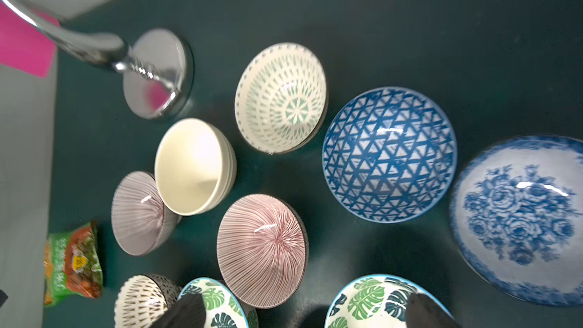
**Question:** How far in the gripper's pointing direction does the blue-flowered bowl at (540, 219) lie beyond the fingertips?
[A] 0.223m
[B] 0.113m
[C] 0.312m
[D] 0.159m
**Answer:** [B]

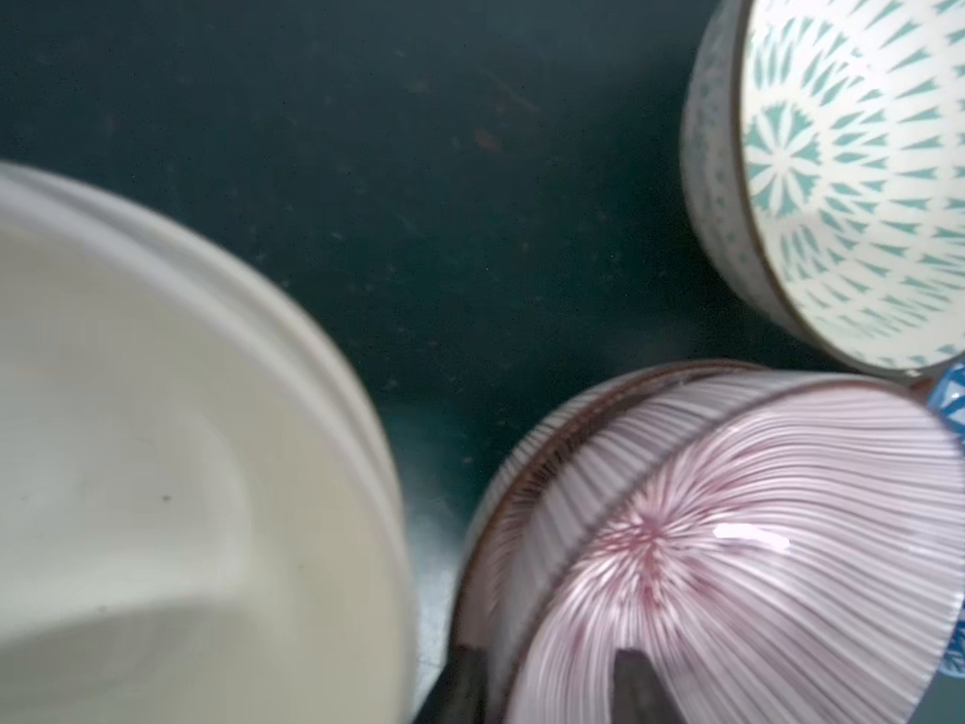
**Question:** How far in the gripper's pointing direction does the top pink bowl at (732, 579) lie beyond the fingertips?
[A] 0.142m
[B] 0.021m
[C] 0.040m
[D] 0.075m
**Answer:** [C]

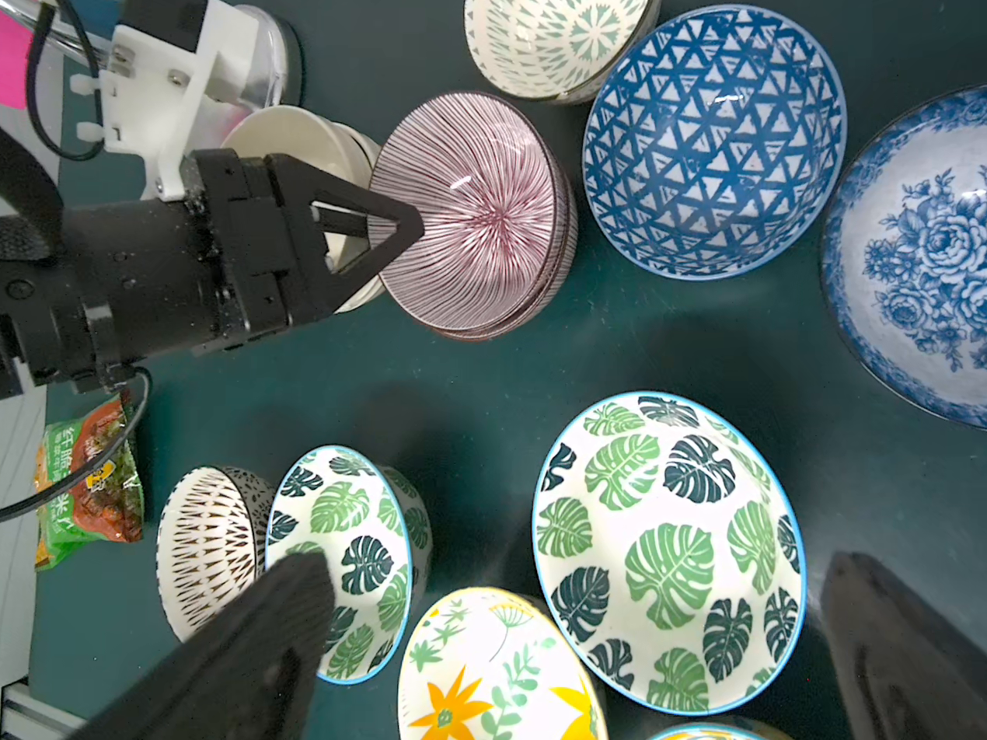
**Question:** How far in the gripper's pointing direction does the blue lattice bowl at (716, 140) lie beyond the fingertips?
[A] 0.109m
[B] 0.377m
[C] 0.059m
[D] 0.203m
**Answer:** [D]

